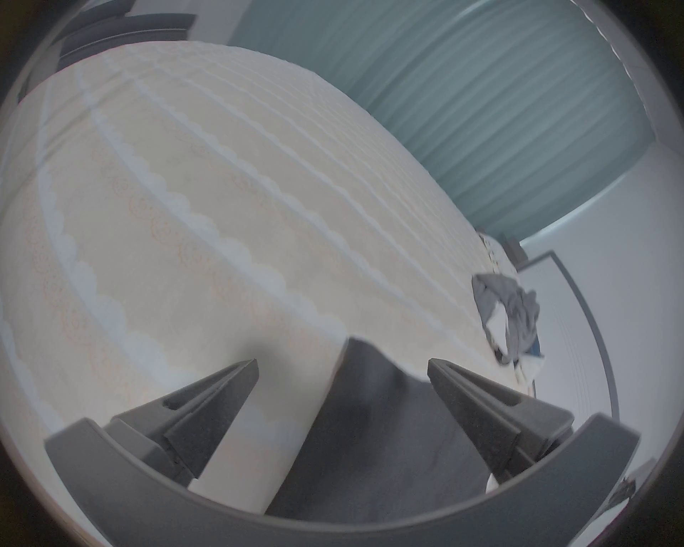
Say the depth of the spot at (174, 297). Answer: I'd estimate 7.8 cm.
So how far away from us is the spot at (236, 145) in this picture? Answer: Its depth is about 15.1 cm.
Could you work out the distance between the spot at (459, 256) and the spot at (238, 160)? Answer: approx 52.2 cm
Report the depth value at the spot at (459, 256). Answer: It's roughly 44.9 cm from the lens.
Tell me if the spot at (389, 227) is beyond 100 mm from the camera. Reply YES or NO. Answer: YES.
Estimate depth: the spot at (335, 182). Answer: 22.3 cm, roughly.
